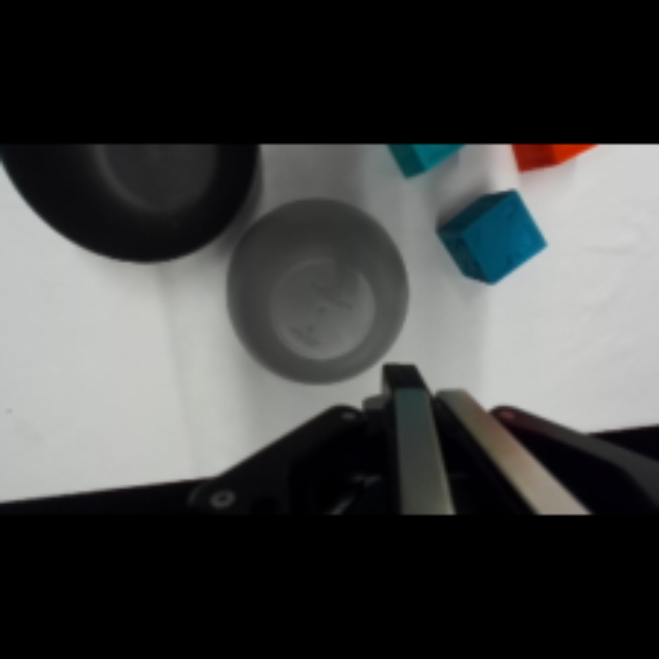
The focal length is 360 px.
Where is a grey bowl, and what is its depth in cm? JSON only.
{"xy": [319, 292], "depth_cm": 28.6}
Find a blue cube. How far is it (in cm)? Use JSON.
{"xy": [498, 233], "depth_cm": 29.8}
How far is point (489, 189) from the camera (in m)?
0.34
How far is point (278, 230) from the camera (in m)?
0.30
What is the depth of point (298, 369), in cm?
30.4
